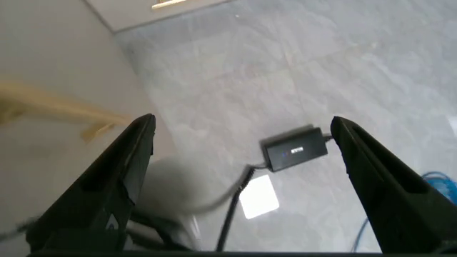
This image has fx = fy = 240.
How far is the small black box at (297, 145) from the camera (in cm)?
82.1
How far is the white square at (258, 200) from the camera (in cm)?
82.0
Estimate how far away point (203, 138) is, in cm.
78.7
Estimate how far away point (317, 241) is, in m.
0.82
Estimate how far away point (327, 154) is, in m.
0.81
